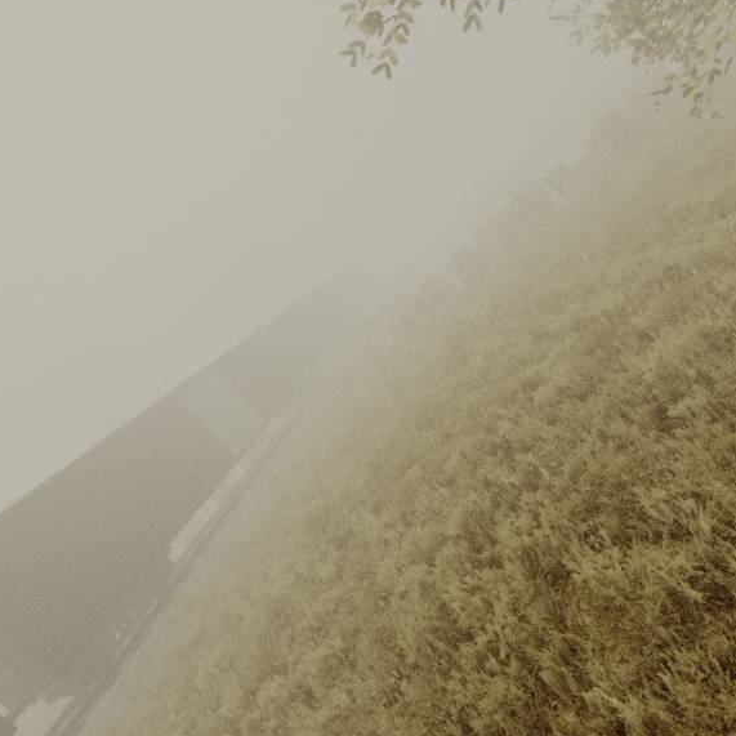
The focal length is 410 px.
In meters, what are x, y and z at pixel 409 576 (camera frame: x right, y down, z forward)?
(0.50, 2.58, 5.22)

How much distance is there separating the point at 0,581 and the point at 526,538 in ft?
37.5

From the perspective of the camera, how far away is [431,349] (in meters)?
13.0

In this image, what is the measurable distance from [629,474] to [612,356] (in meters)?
2.29

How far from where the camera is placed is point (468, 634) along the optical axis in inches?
177

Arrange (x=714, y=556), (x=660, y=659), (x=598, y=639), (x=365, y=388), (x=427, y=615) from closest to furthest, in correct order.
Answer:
1. (x=660, y=659)
2. (x=714, y=556)
3. (x=598, y=639)
4. (x=427, y=615)
5. (x=365, y=388)

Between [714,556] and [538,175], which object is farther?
[538,175]

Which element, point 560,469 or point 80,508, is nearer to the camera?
point 560,469

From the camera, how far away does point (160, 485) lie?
518 inches

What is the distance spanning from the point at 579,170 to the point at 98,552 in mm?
19874

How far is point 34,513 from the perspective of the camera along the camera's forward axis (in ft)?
33.8

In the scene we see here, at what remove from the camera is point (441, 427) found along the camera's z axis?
836 cm

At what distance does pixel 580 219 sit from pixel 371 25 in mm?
10391

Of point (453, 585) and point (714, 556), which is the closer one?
point (714, 556)

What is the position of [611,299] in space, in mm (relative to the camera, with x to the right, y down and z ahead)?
(3775, -1070, 6537)

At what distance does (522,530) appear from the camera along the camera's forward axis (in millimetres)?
4768

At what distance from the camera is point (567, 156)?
2988cm

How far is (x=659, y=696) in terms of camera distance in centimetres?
302

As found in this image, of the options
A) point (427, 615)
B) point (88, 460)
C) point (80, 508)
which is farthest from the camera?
point (88, 460)

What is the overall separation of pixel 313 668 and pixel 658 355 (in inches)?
212
